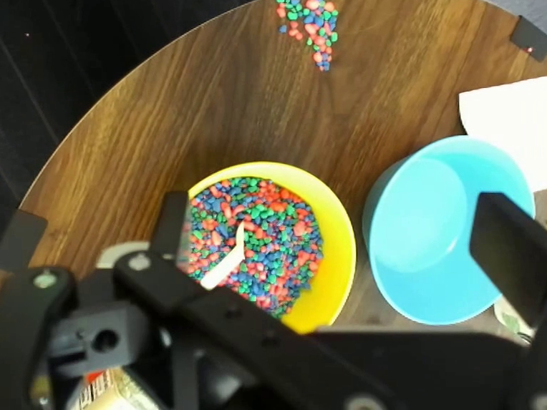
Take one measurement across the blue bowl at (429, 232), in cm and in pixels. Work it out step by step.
True span: about 17.1 cm
Opposite edges: (403, 315), (479, 139)
Span in pixels = sqrt((479 - 403)^2 + (315 - 139)^2) = 192 px
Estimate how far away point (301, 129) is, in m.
0.481
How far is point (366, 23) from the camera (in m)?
0.483
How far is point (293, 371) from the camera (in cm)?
7.6
